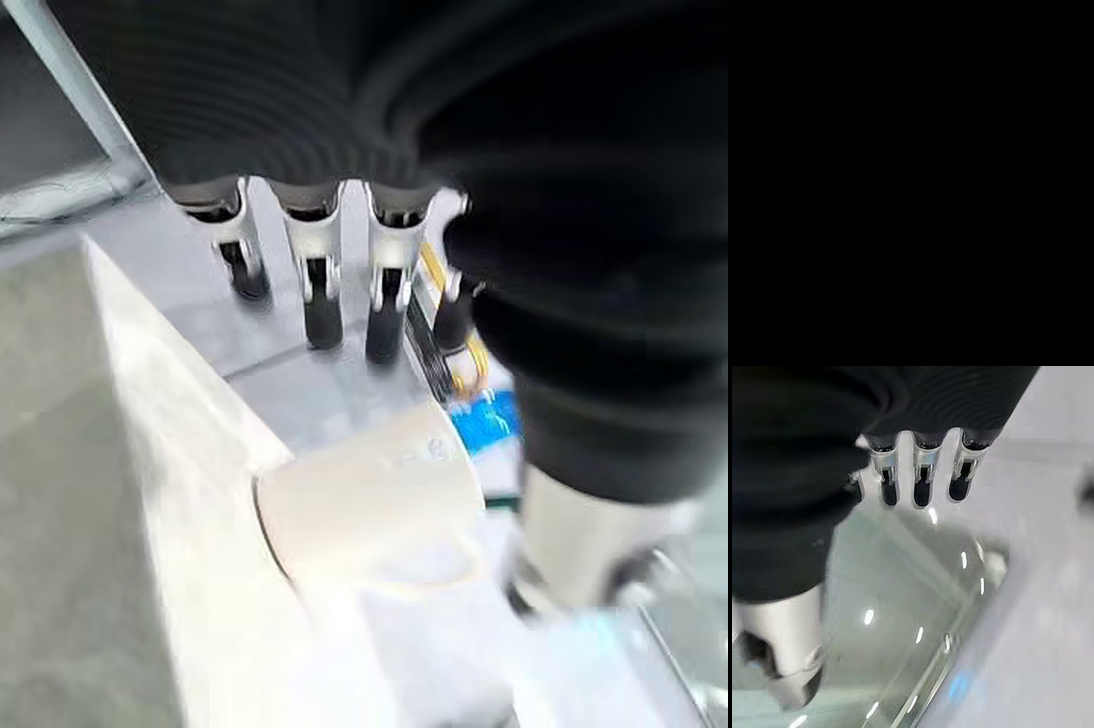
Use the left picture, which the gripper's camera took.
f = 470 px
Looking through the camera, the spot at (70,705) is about 13.3cm away.
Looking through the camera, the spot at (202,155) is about 6.7cm away.
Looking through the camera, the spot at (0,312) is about 19.7cm away.
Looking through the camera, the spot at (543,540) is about 14.5cm away.
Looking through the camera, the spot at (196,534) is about 18.4cm away.
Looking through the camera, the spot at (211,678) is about 14.8cm away.
